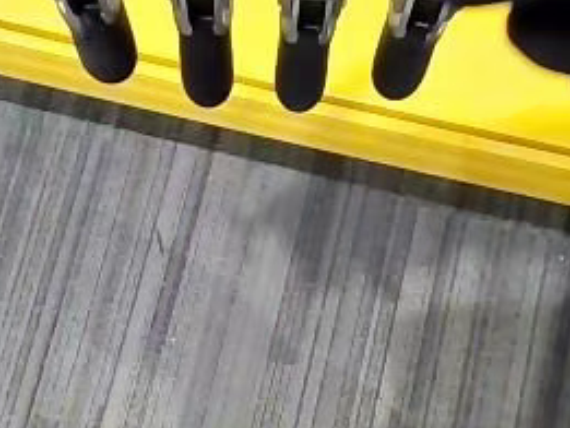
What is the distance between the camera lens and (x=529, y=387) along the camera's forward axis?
60.1cm

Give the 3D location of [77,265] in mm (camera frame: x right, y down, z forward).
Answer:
(-194, 48, 629)

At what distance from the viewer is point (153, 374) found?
607 millimetres

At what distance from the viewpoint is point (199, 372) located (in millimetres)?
608

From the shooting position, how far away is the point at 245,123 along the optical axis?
0.540m

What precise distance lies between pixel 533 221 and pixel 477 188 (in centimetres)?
5.8

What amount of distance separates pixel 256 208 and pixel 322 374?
0.165 metres

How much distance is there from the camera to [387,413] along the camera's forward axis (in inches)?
23.63

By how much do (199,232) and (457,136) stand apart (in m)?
0.259

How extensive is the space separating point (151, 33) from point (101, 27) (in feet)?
1.052

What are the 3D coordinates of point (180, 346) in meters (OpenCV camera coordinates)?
(-0.096, 0.122, 0.613)

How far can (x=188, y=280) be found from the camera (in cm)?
62.7

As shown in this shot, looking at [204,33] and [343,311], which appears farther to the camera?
[343,311]

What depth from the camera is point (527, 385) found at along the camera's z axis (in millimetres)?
601

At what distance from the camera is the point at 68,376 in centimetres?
60.5

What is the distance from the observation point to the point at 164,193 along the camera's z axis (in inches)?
25.36

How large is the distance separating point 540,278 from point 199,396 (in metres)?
0.321

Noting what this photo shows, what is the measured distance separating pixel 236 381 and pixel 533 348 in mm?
263

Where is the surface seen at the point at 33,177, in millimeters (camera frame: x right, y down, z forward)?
(-239, -34, 648)
